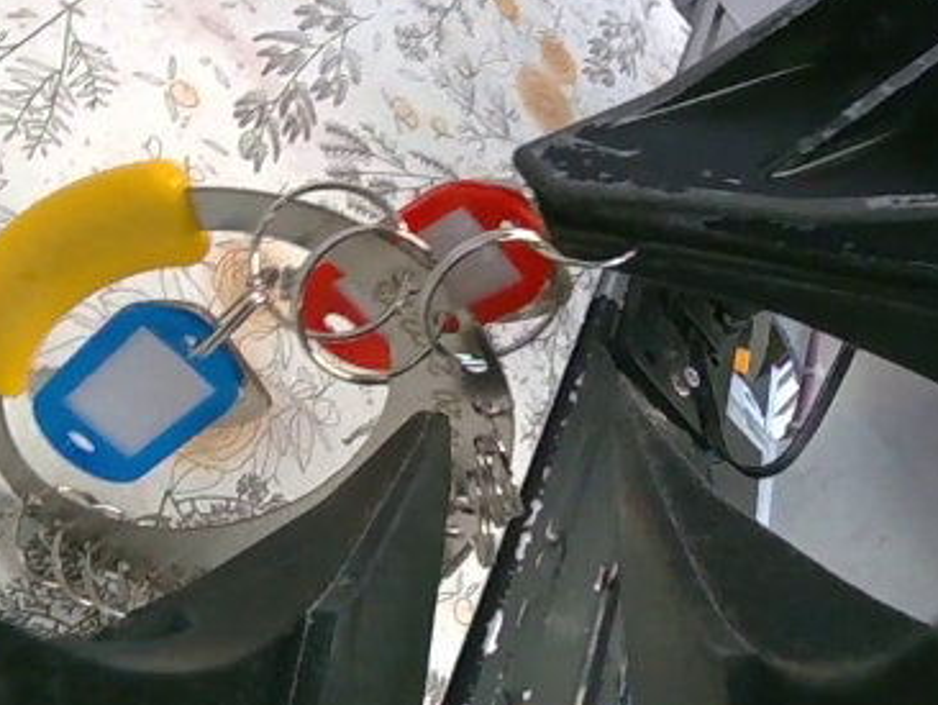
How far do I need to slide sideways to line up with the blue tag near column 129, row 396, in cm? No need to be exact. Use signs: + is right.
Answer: -7
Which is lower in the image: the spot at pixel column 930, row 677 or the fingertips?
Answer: the spot at pixel column 930, row 677
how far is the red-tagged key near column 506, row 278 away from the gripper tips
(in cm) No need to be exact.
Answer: 2
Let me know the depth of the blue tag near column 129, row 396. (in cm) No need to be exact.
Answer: 17
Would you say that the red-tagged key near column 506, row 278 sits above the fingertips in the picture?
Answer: yes
